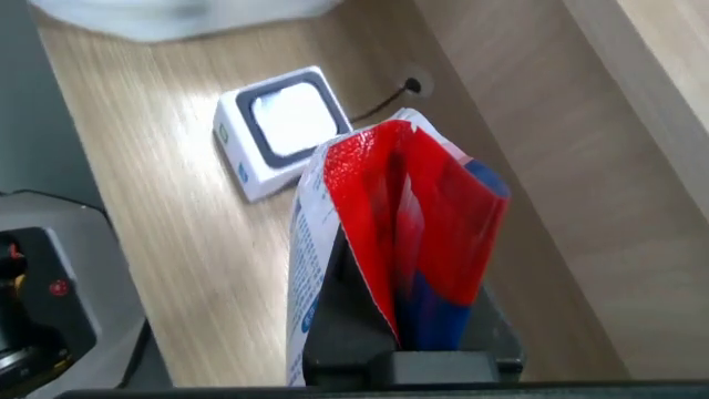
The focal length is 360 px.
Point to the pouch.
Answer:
(387,232)

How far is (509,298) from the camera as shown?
41.5 centimetres

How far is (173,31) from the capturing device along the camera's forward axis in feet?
1.244

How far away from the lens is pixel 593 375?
43.0 centimetres

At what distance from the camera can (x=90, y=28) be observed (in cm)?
35.3

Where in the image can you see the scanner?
(281, 126)

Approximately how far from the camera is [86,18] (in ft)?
1.137

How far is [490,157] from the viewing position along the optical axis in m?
0.466
